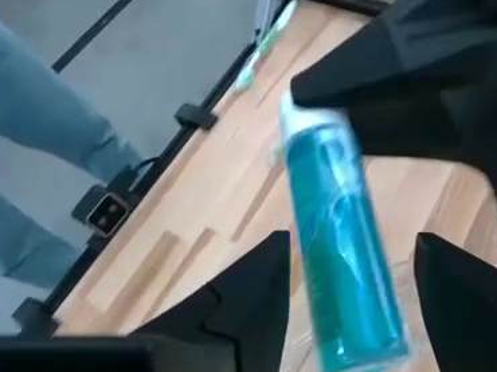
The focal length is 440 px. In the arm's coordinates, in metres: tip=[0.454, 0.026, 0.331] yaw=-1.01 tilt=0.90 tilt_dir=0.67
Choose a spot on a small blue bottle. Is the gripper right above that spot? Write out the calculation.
Small blue bottle: pixel (360, 332)
Going straight down, the gripper lands at: (354, 248)
Error right in the picture: about 0.001 m
Error up in the picture: about -0.021 m
Picture right, in the arm's axes = (cos(yaw), sin(yaw)) = (cos(-1.01), sin(-1.01)) = (0.532, -0.847)
Picture up, in the arm's axes = (-sin(yaw), cos(yaw)) = (0.847, 0.532)
Move = error right * picture right + error up * picture up = 0.001 * (0.532, -0.847) + (-0.021) * (0.847, 0.532) = (-0.017, -0.012) m
Goal = tip + move = (0.454, 0.026) + (-0.017, -0.012) = (0.437, 0.014) m
Length of the move = sqrt((-0.017)^2 + (-0.012)^2) = 0.021 m
Lined up (within 0.02 m)? 0.021 >= 0.02, so no
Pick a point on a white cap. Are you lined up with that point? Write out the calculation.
White cap: pixel (298, 118)
Going straight down, the gripper lands at: (354, 248)
Error right in the picture: about -0.015 m
Error up in the picture: about 0.044 m
Picture right, in the arm's axes = (cos(yaw), sin(yaw)) = (cos(-1.01), sin(-1.01)) = (0.532, -0.847)
Picture up, in the arm's axes = (-sin(yaw), cos(yaw)) = (0.847, 0.532)
Move = error right * picture right + error up * picture up = -0.015 * (0.532, -0.847) + 0.044 * (0.847, 0.532) = (0.029, 0.036) m
Goal = tip + move = (0.454, 0.026) + (0.029, 0.036) = (0.483, 0.062) m
Length of the move = sqrt(0.029^2 + 0.036^2) = 0.046 m
Lined up (within 0.02 m)? 0.046 >= 0.02, so no
